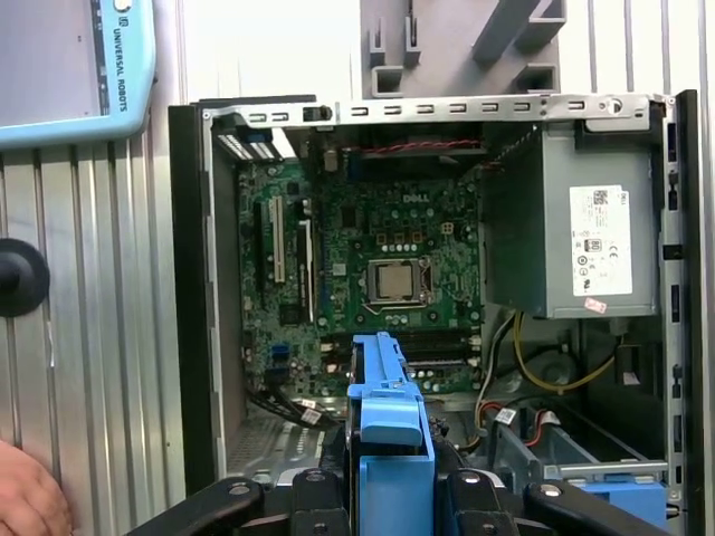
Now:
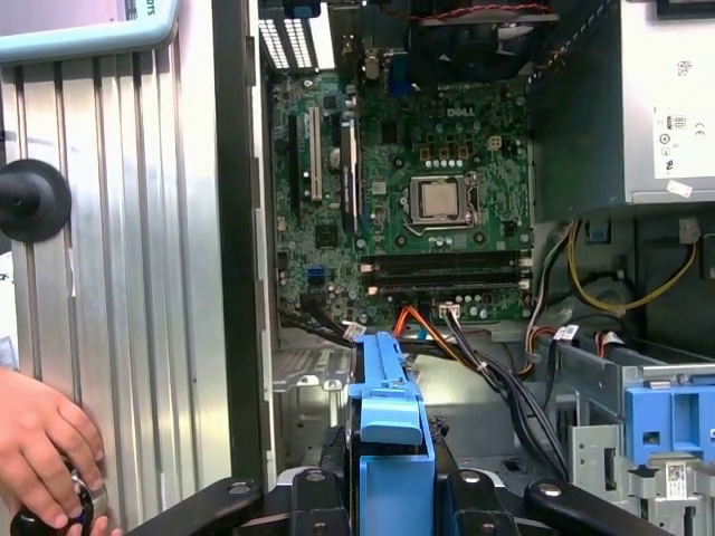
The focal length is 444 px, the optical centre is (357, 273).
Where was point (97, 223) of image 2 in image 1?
[75, 299]
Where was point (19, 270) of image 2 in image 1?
[1, 343]
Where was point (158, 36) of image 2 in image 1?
[130, 129]
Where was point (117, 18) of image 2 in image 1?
[92, 113]
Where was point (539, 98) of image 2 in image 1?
[488, 186]
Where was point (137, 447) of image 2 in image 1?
[113, 508]
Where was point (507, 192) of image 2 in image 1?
[459, 273]
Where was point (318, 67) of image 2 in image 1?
[282, 157]
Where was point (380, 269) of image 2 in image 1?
[340, 346]
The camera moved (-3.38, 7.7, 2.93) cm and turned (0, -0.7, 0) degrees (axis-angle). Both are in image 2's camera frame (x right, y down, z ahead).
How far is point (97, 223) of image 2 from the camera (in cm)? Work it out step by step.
In image 1: (75, 299)
Lens distortion: small
Corrected for the turn = (75, 299) rotated by (0, 0.7, 0) degrees = (83, 299)
Shift in y = 299 − 223 = 76 px
Pixels from centre = 299 − 273 = 26 px
Depth = (focal length × move down − pixels from centre × move ahead) ÷ shift = (444 × 7.7 − 26 × 2.93) ÷ 76 = (3418.8 − 76.18) ÷ 76 = 3342.62 ÷ 76 = 44.0 cm
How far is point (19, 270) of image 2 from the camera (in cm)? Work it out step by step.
In image 1: (1, 343)
Lens distortion: small
Corrected for the turn = (1, 343) rotated by (0, 0.7, 0) degrees = (10, 342)
Shift in y = 342 − 270 = 72 px
Pixels from centre = 342 − 273 = 69 px
Depth = (focal length × move down − pixels from centre × move ahead) ÷ shift = (444 × 7.7 − 69 × 2.93) ÷ 72 = (3418.8 − 202.17) ÷ 72 = 3216.63 ÷ 72 = 44.7 cm
